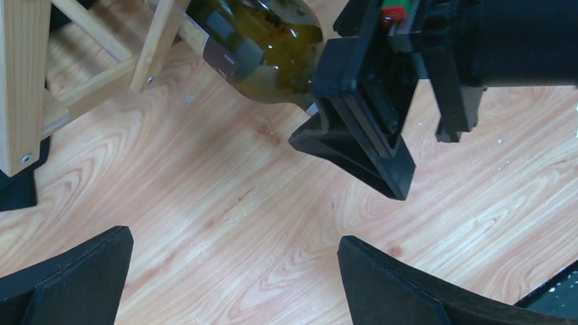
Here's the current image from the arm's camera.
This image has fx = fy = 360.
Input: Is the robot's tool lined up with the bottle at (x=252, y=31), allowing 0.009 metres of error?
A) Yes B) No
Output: B
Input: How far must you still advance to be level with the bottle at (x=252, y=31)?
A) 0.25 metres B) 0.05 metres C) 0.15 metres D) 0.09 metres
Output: C
